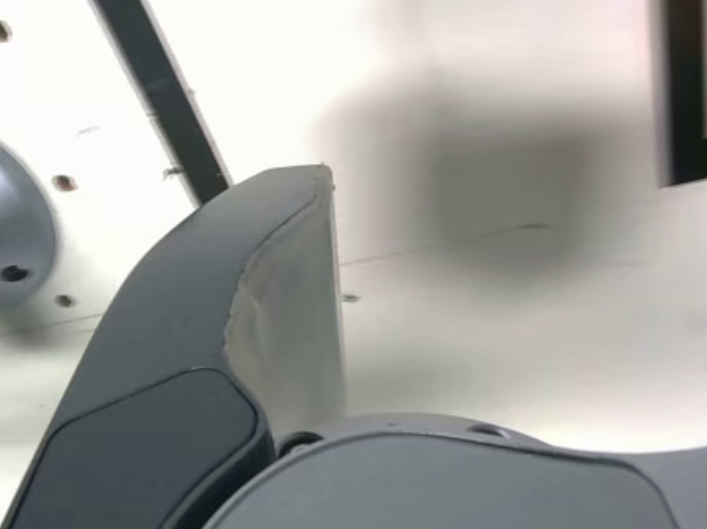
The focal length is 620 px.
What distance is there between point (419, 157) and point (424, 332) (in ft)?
0.310

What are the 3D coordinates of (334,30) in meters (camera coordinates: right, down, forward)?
(-0.007, -0.085, 0.220)

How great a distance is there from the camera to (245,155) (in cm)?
25.2

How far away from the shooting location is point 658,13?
0.695 ft

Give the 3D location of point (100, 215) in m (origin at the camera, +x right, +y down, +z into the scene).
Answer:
(-0.114, -0.022, 0.273)

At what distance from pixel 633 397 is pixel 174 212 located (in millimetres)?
244

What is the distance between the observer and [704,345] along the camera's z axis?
299 millimetres

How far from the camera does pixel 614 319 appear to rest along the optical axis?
29.3 centimetres

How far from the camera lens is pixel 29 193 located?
26.1 centimetres

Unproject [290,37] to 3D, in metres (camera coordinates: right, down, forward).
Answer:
(-0.023, -0.084, 0.222)

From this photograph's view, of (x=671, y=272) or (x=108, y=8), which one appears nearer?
(x=108, y=8)

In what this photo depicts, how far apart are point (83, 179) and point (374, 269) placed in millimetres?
135

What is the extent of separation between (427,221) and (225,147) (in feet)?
0.299

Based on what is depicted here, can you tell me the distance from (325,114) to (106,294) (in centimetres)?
14.7

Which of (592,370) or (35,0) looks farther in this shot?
(592,370)

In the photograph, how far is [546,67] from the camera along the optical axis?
0.737 ft

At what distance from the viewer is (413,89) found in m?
0.232

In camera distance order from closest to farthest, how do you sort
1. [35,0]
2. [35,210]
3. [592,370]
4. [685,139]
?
1. [35,0]
2. [685,139]
3. [35,210]
4. [592,370]

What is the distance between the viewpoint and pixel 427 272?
0.926ft

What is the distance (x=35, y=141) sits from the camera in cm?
25.2

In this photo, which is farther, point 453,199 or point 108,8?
point 453,199

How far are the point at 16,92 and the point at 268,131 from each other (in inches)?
4.08

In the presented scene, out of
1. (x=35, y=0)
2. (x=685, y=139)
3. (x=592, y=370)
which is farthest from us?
(x=592, y=370)
